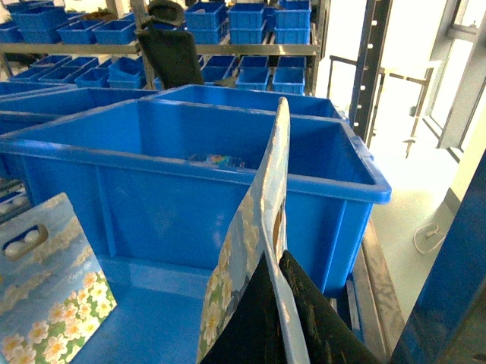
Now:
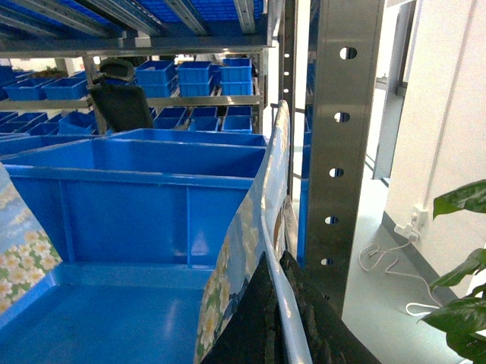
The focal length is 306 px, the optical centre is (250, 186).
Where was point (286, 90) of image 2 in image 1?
[370, 45]
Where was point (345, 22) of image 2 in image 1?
out of view
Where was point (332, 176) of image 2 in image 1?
out of view
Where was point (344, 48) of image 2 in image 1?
out of view
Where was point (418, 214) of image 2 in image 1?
out of view
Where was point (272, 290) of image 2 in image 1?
on the gripper
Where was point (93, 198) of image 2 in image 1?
[136, 190]
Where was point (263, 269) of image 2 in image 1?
on the gripper
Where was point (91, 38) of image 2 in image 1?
out of view
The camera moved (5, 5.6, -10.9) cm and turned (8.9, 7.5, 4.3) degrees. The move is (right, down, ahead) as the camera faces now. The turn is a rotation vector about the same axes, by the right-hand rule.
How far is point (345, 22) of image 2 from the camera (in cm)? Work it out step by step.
Same point in image 1: out of view, so can't triangulate
Depth by eye ~ 22.3 cm
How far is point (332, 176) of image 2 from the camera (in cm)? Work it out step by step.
Same point in image 1: out of view, so can't triangulate
Depth by eye ~ 27.4 cm
